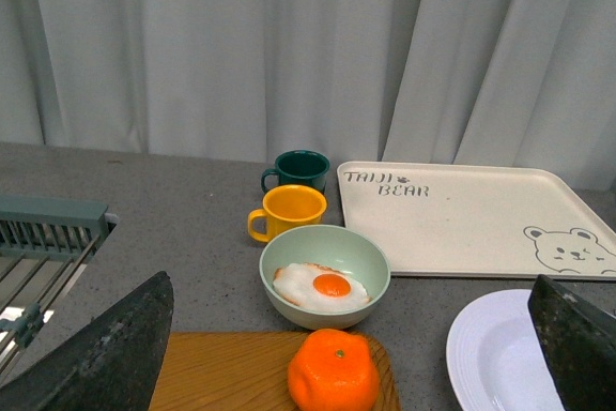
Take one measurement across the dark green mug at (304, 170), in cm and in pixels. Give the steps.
Actual span ~ 8.9 cm
Edge pixels: (264, 172), (328, 170)
Apparent span = sqrt((328 - 264)**2 + (172 - 170)**2) = 64 px
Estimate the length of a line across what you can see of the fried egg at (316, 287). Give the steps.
Actual span ~ 10.4 cm
Edge pixels: (272, 282), (368, 293)
Apparent span = sqrt((368 - 272)**2 + (293 - 282)**2) = 97 px
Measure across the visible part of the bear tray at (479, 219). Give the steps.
Actual span ~ 38.3 cm
Edge pixels: (343, 217), (606, 224)
Apparent span = sqrt((606 - 343)**2 + (224 - 217)**2) = 263 px
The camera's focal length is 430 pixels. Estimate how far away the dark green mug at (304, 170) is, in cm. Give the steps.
Distance from the camera = focal length * actual span / apparent span = 430 * 8.9 / 64 = 59.8 cm
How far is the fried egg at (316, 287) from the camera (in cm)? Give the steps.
Distance from the camera = focal length * actual span / apparent span = 430 * 10.4 / 97 = 46.1 cm
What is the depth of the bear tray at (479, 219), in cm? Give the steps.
Distance from the camera = focal length * actual span / apparent span = 430 * 38.3 / 263 = 62.6 cm
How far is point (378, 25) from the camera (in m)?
0.593
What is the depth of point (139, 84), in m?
0.688
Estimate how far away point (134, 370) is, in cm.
8.1
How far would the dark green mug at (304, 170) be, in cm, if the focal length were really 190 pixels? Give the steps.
Distance from the camera = focal length * actual span / apparent span = 190 * 8.9 / 64 = 26.4 cm
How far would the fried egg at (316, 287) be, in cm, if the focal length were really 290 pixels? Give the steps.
Distance from the camera = focal length * actual span / apparent span = 290 * 10.4 / 97 = 31.1 cm
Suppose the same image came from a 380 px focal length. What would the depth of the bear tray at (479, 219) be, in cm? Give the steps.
Distance from the camera = focal length * actual span / apparent span = 380 * 38.3 / 263 = 55.3 cm
